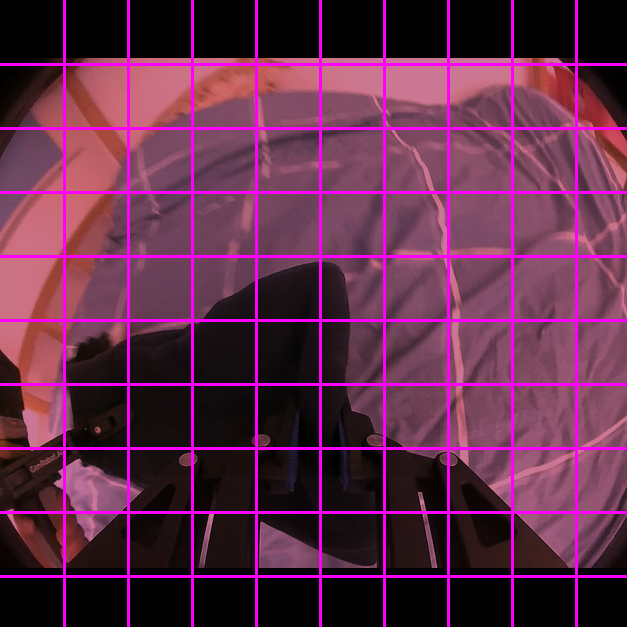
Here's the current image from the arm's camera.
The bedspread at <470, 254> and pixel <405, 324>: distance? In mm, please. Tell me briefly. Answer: The distance is about 142mm.
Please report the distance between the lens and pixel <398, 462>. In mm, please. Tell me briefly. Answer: I'd say 62mm.
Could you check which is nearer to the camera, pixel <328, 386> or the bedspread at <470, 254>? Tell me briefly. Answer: Pixel <328, 386> is closest.
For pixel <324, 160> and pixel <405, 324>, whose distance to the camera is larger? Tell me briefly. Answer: Pixel <324, 160> is farther.
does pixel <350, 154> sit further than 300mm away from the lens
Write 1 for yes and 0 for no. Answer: 1
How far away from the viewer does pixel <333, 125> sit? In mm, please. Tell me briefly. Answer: Somewhere near 446mm.
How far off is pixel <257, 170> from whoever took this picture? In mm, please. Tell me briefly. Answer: 449mm, roughly.
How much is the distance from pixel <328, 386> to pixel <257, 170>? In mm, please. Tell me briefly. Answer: It's about 535mm.
